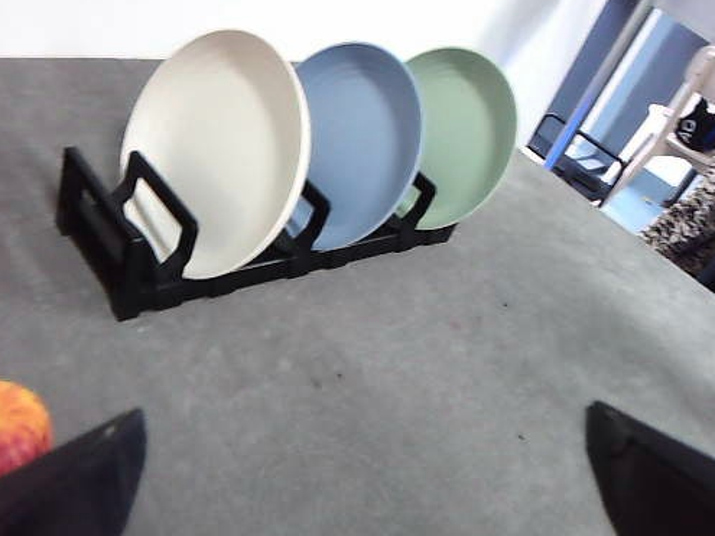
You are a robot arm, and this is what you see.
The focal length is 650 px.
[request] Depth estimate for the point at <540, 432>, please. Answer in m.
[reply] 0.570 meters
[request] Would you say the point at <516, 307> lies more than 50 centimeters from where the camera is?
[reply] yes
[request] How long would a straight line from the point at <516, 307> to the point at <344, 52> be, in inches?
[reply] 12.6 inches
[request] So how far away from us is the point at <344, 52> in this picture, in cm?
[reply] 64.1 centimeters
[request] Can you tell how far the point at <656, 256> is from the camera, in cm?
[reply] 93.7 centimeters
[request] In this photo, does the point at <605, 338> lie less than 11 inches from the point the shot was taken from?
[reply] no
